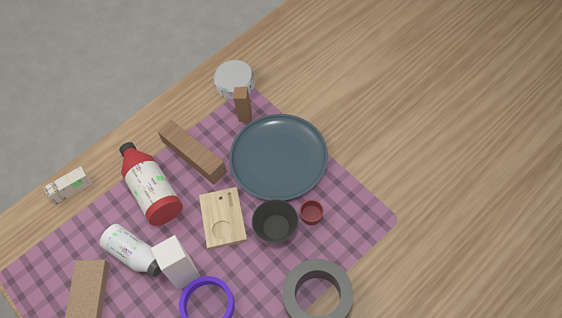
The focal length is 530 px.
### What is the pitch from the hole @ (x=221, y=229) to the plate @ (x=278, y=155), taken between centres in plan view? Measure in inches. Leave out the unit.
7.2

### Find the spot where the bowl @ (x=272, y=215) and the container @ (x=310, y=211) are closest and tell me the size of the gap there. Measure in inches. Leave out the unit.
0.4

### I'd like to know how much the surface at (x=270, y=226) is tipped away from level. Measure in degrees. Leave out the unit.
0

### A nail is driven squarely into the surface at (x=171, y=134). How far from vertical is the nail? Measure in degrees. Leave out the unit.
0

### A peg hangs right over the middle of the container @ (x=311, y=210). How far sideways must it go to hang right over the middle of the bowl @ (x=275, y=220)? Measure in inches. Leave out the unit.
2.7

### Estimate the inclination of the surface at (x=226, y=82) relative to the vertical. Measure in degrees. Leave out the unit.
90

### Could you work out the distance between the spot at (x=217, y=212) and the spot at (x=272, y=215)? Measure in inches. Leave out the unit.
4.0

